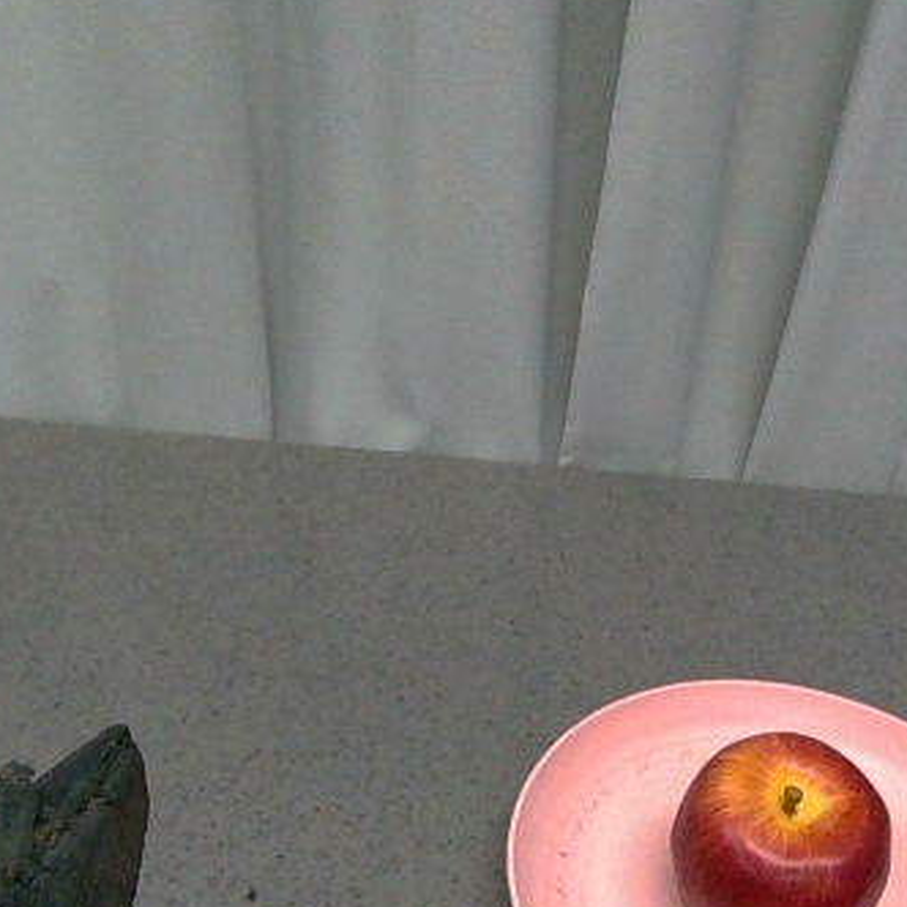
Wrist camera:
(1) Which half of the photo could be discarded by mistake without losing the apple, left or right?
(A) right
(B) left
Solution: B
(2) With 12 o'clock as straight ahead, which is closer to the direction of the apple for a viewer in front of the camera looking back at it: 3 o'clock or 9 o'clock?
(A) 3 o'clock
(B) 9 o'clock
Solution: B
